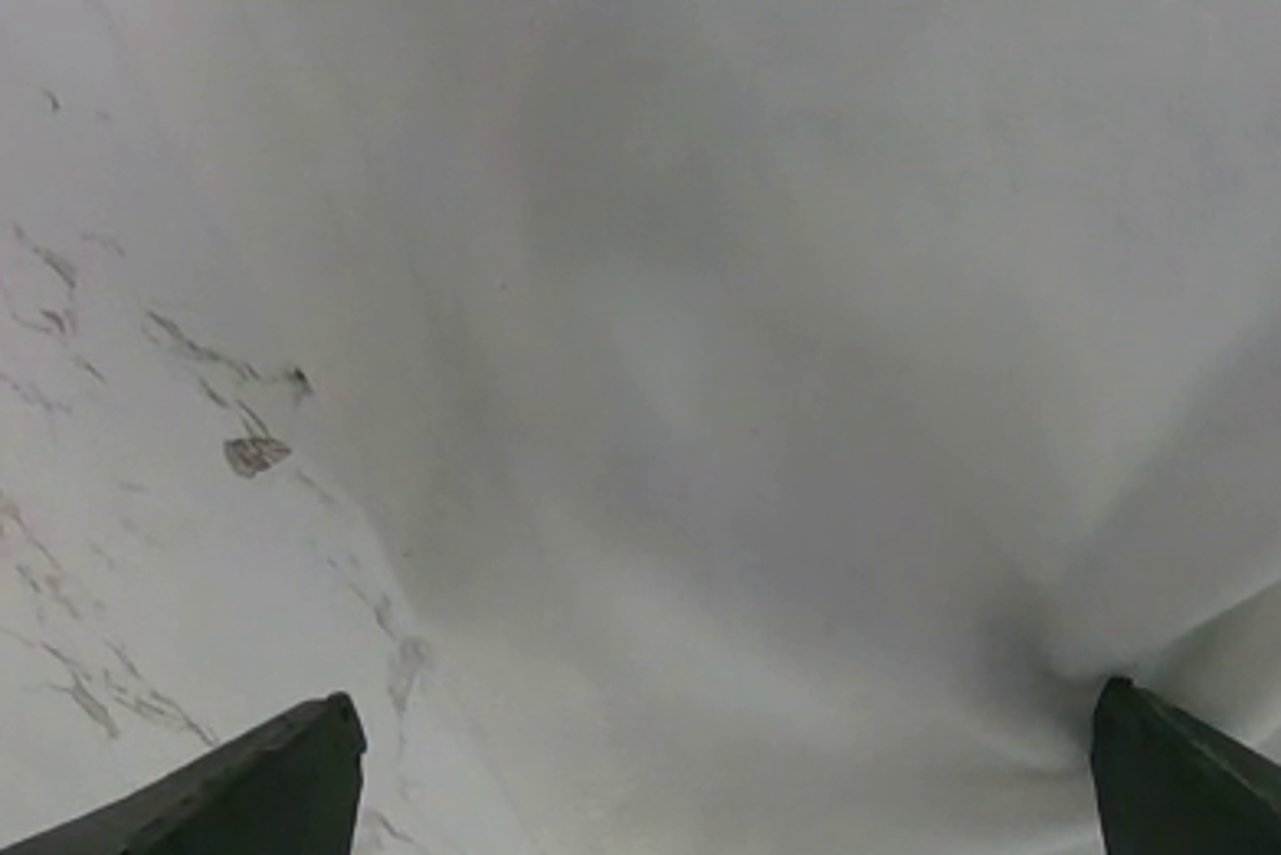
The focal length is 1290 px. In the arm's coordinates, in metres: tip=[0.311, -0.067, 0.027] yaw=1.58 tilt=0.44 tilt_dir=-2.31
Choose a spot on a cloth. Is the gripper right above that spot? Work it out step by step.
Cloth: at (902, 253)
Spot straight below the gripper: (763, 643)
Error right in the image ≈ 0.014 m
Error up in the image ≈ 0.053 m
Image right, in the arm's axes = (cos(yaw), sin(yaw)) = (cos(1.58), sin(1.58)) = (-0.009, 1.000)
Image up, in the arm's axes = (-sin(yaw), cos(yaw)) = (-1.000, -0.009)
Move = error right · image right + error up · image up = 0.014 · (-0.009, 1.000) + 0.053 · (-1.000, -0.009) = (-0.053, 0.014) m
Target = tip + move = (0.311, -0.067) + (-0.053, 0.014) = (0.258, -0.053) m
Length of the move = √((-0.053)² + 0.014²) = 0.055 m
Lined up (within 0.02 m)? 0.055 ≥ 0.02, so no
